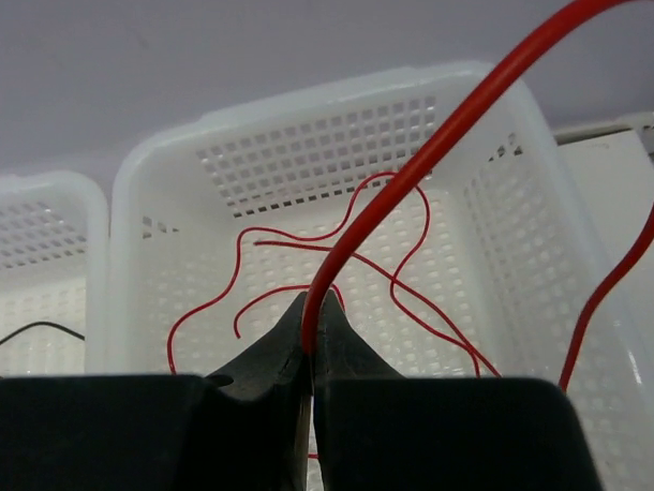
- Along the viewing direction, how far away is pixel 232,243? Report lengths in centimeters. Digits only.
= 34.6
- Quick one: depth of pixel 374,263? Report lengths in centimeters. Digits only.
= 32.8
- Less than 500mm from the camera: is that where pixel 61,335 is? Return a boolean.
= True
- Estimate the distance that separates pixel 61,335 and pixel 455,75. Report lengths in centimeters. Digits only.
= 35.4
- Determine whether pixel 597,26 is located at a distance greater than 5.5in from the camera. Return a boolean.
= True
